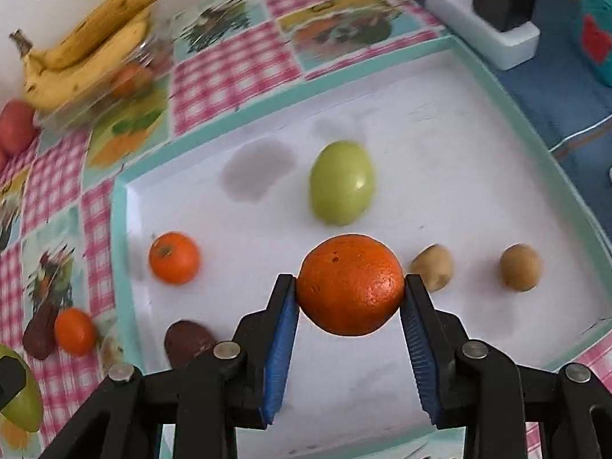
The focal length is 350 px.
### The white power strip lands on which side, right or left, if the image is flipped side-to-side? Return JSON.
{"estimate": "left"}

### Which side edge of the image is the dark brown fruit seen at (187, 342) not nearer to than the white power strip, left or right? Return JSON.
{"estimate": "right"}

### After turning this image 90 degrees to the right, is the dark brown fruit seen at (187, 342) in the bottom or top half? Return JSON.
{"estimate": "top"}

